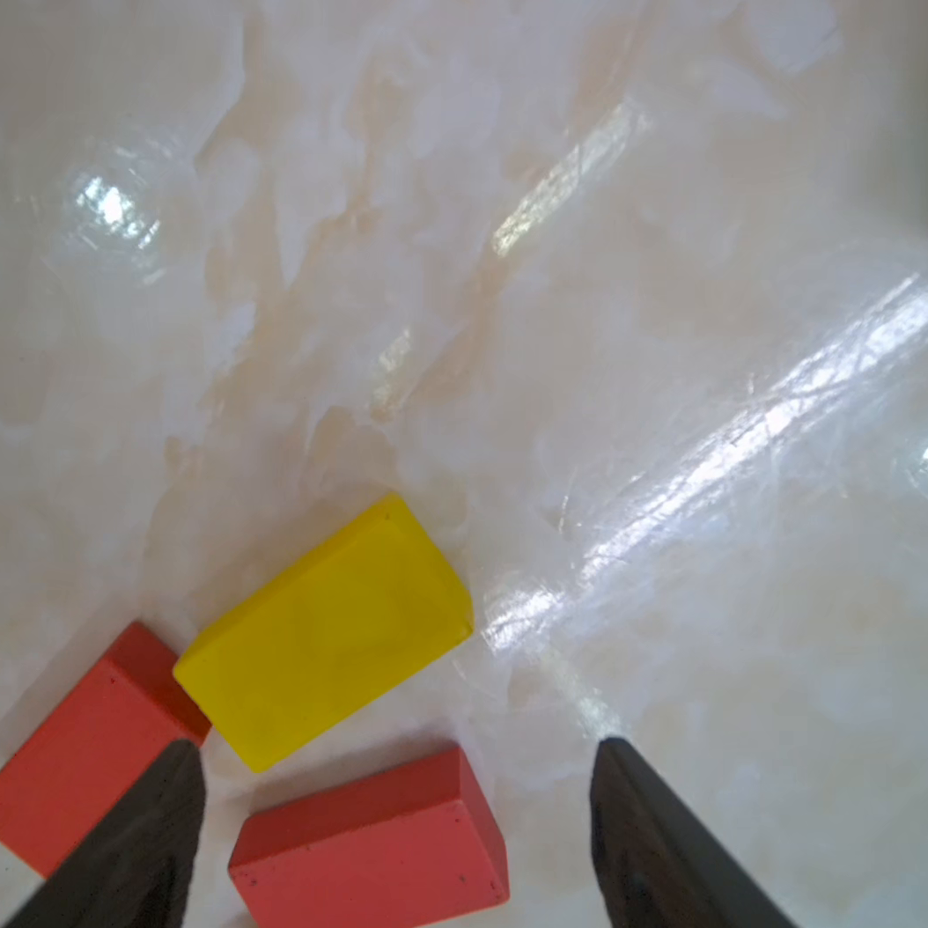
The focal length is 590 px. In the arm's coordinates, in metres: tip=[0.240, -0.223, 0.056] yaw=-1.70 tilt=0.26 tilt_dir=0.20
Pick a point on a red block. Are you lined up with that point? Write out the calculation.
Red block: pixel (366, 849)
Spot straight below the gripper: (416, 653)
Error right in the image ≈ -0.012 m
Error up in the image ≈ -0.049 m
Image right, in the arm's axes = (cos(yaw), sin(yaw)) = (cos(-1.70), sin(-1.70)) = (-0.129, -0.992)
Image up, in the arm's axes = (-sin(yaw), cos(yaw)) = (0.992, -0.129)
Move = error right × image right + error up × image up = -0.012 × (-0.129, -0.992) + (-0.049) × (0.992, -0.129) = (-0.047, 0.018) m
New position = tip + move = (0.240, -0.223) + (-0.047, 0.018) = (0.193, -0.205) m
Length of the move = √((-0.047)² + 0.018²) = 0.050 m
Lined up (within 0.02 m)? 0.050 ≥ 0.02, so no
